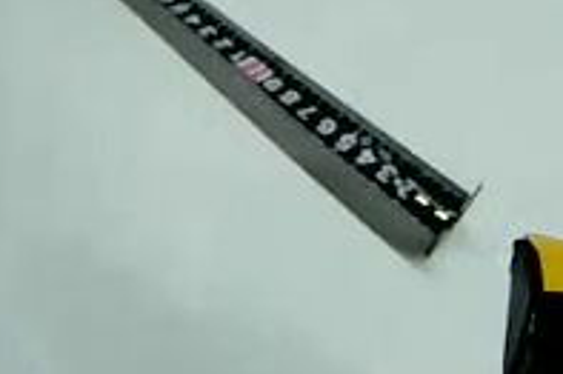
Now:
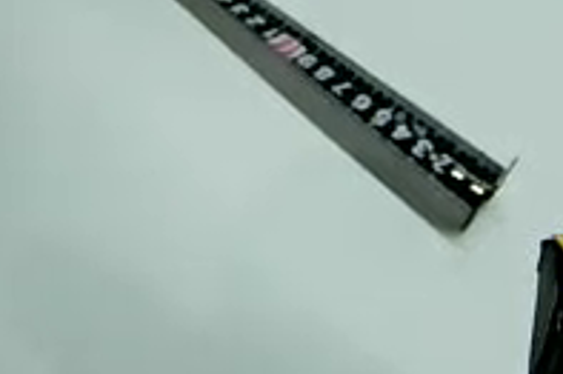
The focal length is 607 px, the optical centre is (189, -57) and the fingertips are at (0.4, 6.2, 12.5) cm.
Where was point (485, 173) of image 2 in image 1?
[450, 199]
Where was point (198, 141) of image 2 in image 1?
[165, 164]
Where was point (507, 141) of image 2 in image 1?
[473, 164]
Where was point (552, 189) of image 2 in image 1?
[516, 220]
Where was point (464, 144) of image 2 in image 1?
[429, 169]
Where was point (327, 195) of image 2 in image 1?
[293, 217]
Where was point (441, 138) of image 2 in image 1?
[406, 163]
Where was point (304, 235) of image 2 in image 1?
[268, 258]
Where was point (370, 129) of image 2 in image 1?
[334, 155]
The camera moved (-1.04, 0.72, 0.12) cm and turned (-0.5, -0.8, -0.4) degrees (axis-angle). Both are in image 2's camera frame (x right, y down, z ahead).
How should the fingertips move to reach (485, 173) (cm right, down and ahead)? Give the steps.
Match in image 1: (450, 199)
Lens distortion: too large to triangulate
Estimated depth ≈ 18.2 cm
Right of the camera ≈ 10.3 cm
Down from the camera ≈ 8.0 cm
From the fingertips = (right, down, depth) − fingertips = (10.3, 8.0, 18.2) − (0.4, 6.2, 12.5) = (9.9, 1.8, 5.7) cm
If I closed now, would that point be between the fingertips? no
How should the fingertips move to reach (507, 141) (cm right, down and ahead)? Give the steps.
Match in image 1: (473, 164)
Lens distortion: too large to triangulate
Estimated depth ≈ 20.5 cm
Right of the camera ≈ 12.4 cm
Down from the camera ≈ 7.7 cm
From the fingertips = (right, down, depth) − fingertips = (12.4, 7.7, 20.5) − (0.4, 6.2, 12.5) = (12.0, 1.5, 8.0) cm
If I closed now, would that point be between the fingertips? no
